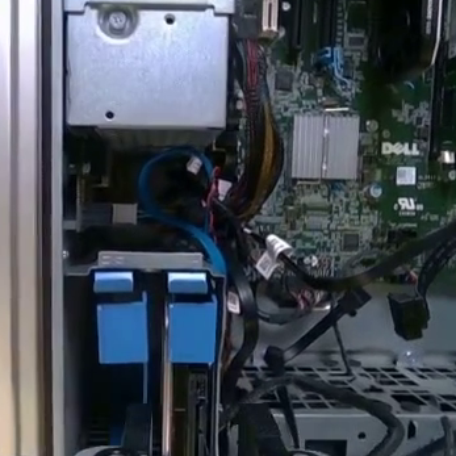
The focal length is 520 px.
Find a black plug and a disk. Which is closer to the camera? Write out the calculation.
Black plug: pixel (409, 316), depth: about 17.1 cm
Disk: pixel (192, 429), depth: about 23.2 cm
Depths: 17.1 < 23.2
Answer: black plug
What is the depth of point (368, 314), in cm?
37.5
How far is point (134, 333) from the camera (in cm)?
22.1
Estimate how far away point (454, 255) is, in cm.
35.5
